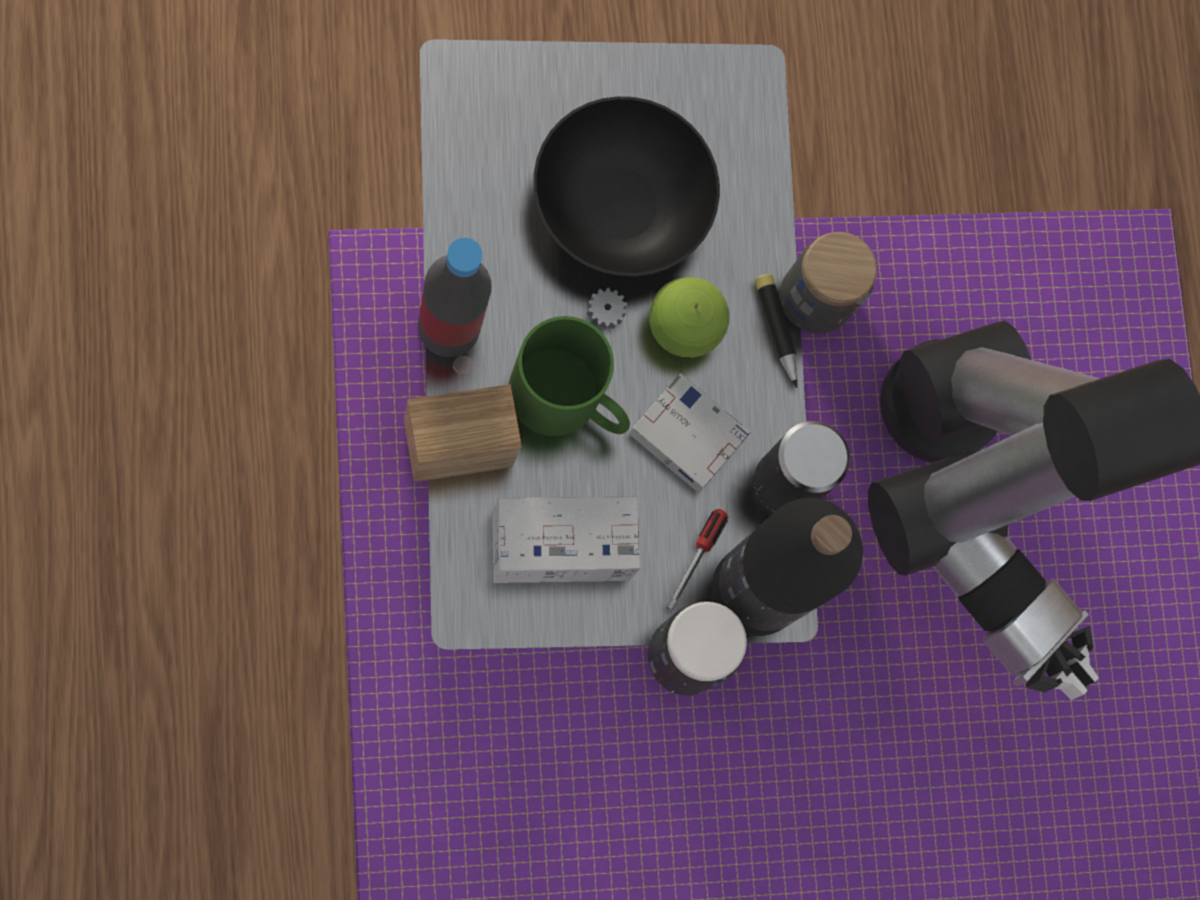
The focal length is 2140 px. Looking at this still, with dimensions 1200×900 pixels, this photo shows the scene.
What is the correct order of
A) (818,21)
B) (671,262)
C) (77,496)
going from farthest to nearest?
(818,21), (77,496), (671,262)

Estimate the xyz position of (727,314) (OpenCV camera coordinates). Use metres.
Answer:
(0.120, -0.128, 2.023)

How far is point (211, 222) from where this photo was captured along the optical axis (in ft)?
9.72

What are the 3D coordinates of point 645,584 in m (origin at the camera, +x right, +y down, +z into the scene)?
(0.043, 0.126, 2.012)

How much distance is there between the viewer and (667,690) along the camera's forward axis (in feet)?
6.54

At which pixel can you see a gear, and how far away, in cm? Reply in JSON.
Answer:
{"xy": [609, 303], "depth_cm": 205.0}

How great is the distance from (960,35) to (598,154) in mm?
1248

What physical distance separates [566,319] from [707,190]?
221 mm

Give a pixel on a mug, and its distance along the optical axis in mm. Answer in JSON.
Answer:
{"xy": [564, 378], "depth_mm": 2040}

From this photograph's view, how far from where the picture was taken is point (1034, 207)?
10.251ft

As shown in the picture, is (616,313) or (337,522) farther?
(337,522)

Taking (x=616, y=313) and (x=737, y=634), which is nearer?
(x=737, y=634)

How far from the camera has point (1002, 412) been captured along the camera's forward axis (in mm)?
1838

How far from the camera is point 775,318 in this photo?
6.774 feet

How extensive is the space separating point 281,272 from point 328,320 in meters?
0.09

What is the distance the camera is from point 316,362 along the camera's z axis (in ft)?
9.65

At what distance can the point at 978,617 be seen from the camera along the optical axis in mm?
1931

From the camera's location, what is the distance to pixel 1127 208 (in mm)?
3143

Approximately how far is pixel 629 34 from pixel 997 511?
1465mm
